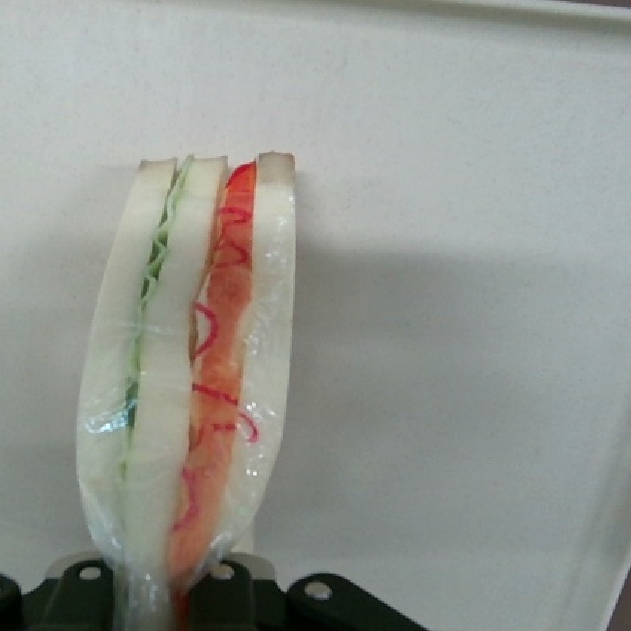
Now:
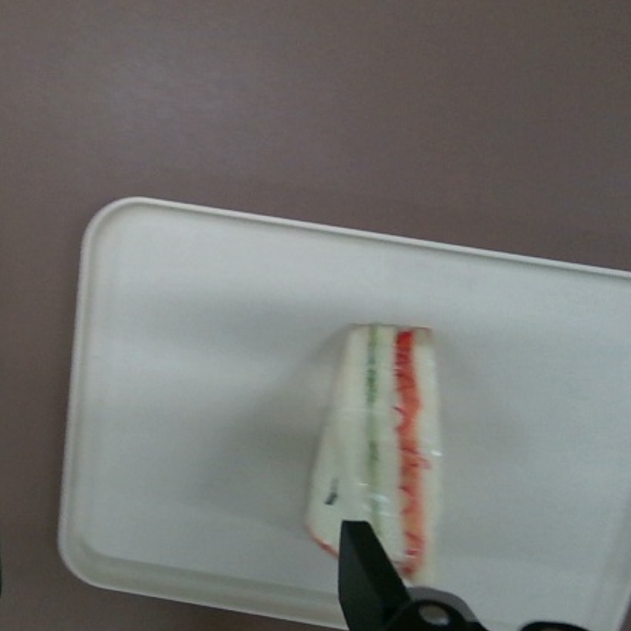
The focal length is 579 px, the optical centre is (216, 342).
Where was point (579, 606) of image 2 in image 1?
[549, 594]
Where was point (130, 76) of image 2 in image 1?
out of view
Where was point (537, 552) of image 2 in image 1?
[485, 524]
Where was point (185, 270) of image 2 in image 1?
out of view
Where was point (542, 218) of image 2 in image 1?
out of view
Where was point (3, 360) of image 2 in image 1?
out of view
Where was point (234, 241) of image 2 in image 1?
out of view
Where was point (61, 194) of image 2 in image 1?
out of view
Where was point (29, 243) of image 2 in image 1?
out of view
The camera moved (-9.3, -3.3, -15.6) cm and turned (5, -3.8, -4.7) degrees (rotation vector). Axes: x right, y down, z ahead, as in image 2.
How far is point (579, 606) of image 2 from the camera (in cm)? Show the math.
Match in image 1: (549, 594)
Lens distortion: small
Corrected for the turn = (549, 594) rotated by (-5, 3.8, 4.7) degrees = (593, 700)
Disparity in y = 700 − 606 = 94 px
Pixels from centre = 700 − 342 = 358 px
Depth = (focal length × move down − pixels from centre × move ahead) ÷ disparity = (579 × (-3.3) − 358 × (-15.6)) ÷ 94 = (-1910.7 − (-5584.8)) ÷ 94 = 3674.1 ÷ 94 = 39.1 cm
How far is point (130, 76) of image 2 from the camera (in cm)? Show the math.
Match in image 1: out of view, so can't triangulate
Depth ≈ 32.9 cm
